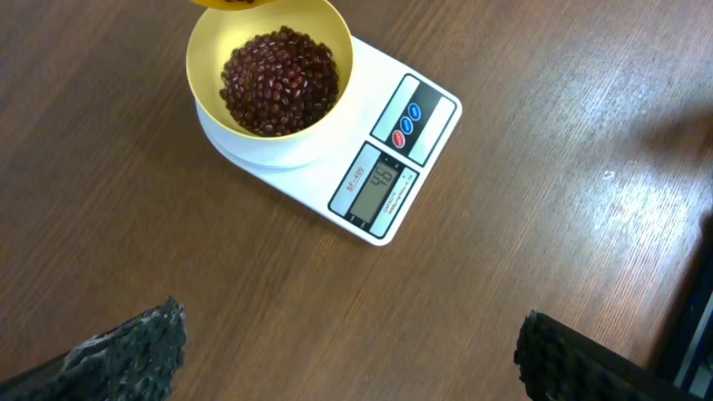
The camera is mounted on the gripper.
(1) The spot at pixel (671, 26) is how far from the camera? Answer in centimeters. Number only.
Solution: 35.9
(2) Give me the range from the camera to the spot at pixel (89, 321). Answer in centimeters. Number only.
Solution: 31.1
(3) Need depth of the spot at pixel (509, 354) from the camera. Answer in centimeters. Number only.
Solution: 31.4
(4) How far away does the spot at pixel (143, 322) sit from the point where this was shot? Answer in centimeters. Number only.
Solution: 8.0
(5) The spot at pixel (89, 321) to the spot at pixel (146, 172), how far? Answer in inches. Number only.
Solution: 5.4
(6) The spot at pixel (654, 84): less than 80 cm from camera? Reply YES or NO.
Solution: YES
